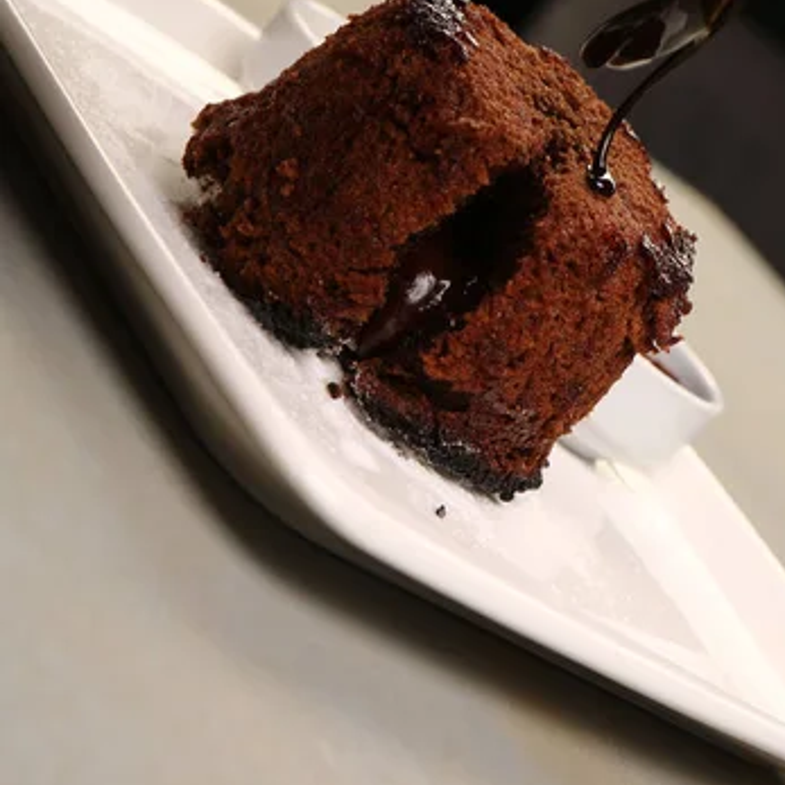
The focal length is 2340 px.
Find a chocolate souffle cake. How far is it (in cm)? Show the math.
Location: (444, 231)
Edge pixels: (277, 82), (611, 385)
Apparent size = sqrt((611 - 277)**2 + (385 - 82)**2) = 451 px
True size ~ 6.8 cm
Distance from the camera = focal length * true size / apparent size = 2340 * 6.8 / 451 = 35.3 cm
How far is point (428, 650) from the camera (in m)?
0.326
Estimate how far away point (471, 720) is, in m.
0.320
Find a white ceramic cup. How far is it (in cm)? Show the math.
Location: (650, 410)
Edge pixels: (580, 455), (711, 374)
Apparent size = sqrt((711 - 580)**2 + (455 - 374)**2) = 154 px
True size ~ 2.8 cm
Distance from the camera = focal length * true size / apparent size = 2340 * 2.8 / 154 = 42.5 cm
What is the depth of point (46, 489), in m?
0.291
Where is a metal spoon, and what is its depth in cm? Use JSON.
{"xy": [686, 1], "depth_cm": 35.1}
